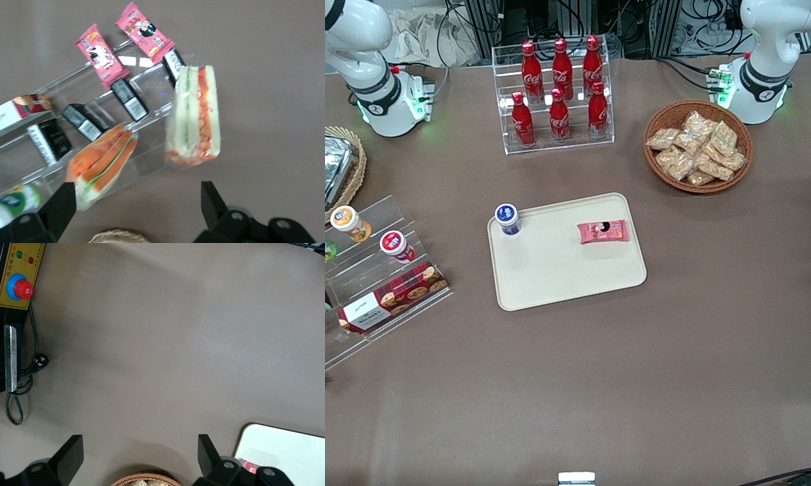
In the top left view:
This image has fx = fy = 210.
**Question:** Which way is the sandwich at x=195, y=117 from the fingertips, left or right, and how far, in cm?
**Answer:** 5.8 cm right

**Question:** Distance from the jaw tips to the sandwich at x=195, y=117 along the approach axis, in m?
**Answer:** approximately 0.099 m

